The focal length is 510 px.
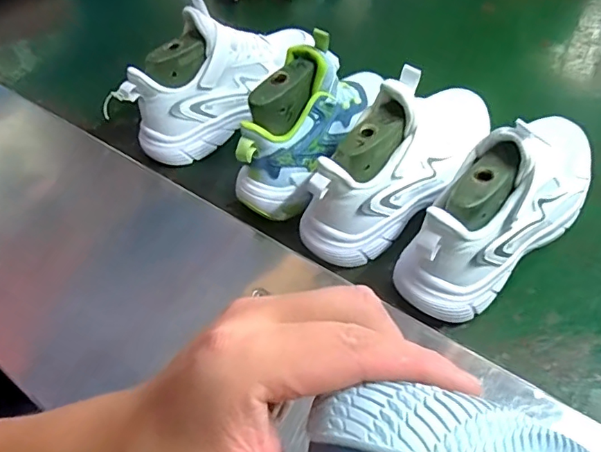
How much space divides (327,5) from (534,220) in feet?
2.373

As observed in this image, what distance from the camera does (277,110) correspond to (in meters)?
0.486

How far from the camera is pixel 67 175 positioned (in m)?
1.550

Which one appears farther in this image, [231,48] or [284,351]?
[231,48]

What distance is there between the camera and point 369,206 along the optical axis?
473 millimetres

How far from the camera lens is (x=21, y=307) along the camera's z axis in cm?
145.4

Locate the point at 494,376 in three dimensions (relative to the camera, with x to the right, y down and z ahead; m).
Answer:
(0.151, 0.117, 0.396)

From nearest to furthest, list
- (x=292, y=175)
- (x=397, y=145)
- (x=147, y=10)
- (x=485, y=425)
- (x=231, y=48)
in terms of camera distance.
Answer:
1. (x=485, y=425)
2. (x=397, y=145)
3. (x=292, y=175)
4. (x=231, y=48)
5. (x=147, y=10)

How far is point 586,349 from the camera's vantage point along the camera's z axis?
0.443 meters

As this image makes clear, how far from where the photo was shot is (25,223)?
4.913 feet

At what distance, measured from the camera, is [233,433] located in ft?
0.509

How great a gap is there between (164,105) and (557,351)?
1.535 ft

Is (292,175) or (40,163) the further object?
(40,163)

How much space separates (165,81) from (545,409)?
0.489m

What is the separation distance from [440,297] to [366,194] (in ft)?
0.367

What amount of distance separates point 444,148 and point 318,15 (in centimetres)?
60.1

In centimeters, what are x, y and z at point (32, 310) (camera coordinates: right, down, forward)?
(-77.6, 24.3, 146.9)

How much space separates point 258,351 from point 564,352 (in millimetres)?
381

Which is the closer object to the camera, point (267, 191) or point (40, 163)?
point (267, 191)

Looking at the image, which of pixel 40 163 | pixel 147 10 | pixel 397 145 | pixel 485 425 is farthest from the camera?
pixel 40 163

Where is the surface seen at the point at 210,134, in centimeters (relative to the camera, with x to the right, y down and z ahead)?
(-11.0, -11.1, 61.9)

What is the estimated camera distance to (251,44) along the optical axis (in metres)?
0.631

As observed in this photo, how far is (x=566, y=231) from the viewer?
1.696ft
